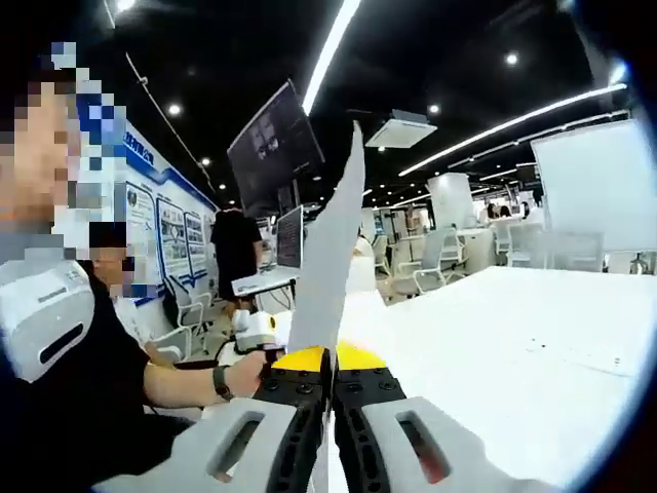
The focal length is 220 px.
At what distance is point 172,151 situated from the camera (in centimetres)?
244.9

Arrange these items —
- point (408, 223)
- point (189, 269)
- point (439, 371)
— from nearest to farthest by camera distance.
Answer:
point (439, 371), point (189, 269), point (408, 223)

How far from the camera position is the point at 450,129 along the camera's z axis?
10.499 feet

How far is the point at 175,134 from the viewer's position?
7.021ft

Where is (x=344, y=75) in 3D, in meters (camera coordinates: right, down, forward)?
(0.187, -2.063, 1.950)

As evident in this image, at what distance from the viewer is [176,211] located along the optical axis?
8.649 feet

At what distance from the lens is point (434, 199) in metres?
4.842

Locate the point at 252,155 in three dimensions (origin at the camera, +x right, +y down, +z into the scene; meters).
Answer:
(-0.349, -0.429, 0.879)

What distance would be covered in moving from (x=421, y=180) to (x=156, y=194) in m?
5.456

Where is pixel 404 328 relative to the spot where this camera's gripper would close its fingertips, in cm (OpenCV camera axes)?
(18.7, 14.8, 38.5)

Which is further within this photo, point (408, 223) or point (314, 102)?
point (408, 223)

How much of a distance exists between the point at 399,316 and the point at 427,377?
301 mm

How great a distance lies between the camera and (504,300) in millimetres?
478

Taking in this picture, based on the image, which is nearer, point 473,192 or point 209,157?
point 209,157

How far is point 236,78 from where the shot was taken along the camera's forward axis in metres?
1.682

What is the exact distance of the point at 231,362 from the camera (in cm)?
43.7

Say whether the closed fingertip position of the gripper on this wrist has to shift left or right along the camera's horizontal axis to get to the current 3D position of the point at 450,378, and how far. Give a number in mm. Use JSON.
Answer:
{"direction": "right", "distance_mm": 191}

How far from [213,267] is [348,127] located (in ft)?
12.717

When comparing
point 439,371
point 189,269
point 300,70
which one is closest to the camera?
point 439,371

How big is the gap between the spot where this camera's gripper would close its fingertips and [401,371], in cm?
29.4

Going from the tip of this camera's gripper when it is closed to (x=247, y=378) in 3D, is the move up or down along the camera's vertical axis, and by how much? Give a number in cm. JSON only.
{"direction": "down", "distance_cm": 15.2}

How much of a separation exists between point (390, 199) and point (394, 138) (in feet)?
6.519

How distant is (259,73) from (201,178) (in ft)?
9.403

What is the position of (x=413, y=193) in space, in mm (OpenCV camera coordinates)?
(2028, -1346, 4810)

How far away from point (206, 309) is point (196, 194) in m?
2.684

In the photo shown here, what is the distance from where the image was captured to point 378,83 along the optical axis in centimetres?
211.6

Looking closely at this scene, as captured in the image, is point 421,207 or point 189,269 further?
point 421,207
